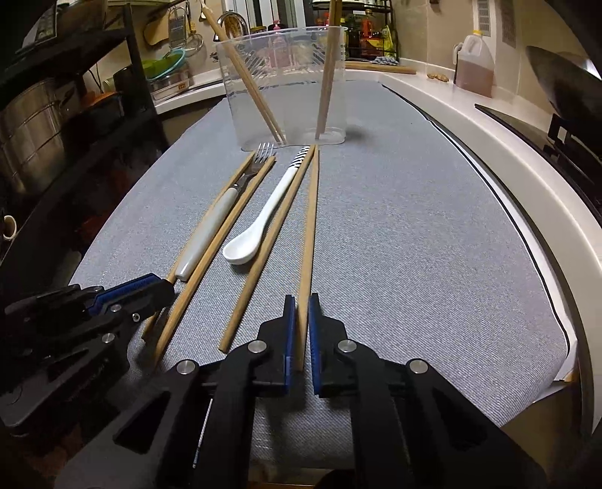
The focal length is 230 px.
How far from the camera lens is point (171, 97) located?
872mm

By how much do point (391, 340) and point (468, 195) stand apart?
0.174m

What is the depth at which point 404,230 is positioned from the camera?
0.162 metres

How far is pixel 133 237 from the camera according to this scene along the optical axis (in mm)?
191

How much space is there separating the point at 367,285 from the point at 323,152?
0.593 feet

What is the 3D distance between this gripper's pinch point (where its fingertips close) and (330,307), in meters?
0.016

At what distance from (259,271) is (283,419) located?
92 millimetres

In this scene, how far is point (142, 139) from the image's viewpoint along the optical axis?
2.220 ft

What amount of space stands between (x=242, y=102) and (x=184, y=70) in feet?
3.784

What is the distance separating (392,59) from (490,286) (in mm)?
951

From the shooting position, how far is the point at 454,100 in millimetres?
298

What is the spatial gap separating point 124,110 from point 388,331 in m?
1.043

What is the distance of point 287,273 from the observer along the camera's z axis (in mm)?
148

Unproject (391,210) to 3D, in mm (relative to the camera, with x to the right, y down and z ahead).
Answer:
(74, -29, 178)

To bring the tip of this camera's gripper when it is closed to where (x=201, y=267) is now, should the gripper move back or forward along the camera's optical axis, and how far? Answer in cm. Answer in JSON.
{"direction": "forward", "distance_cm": 2.3}

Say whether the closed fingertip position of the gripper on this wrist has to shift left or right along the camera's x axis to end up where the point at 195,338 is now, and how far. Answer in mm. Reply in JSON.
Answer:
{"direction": "left", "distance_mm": 64}

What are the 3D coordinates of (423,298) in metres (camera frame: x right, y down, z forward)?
(0.074, 0.032, 0.124)

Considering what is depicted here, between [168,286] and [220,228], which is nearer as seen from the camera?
[168,286]

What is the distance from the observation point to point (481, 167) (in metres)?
0.209

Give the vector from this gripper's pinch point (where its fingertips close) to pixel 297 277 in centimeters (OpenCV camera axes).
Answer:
(-0.3, -1.7, 1.6)

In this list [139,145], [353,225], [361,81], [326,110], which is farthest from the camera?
[139,145]

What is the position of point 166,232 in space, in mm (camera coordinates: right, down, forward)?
(-126, -13, 189)

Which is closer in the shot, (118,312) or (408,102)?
(118,312)

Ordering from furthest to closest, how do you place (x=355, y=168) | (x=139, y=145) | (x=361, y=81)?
(x=139, y=145) → (x=361, y=81) → (x=355, y=168)

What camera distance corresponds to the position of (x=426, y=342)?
0.106 meters

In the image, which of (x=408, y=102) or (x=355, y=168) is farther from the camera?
(x=408, y=102)

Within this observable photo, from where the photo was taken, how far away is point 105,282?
15.4 centimetres
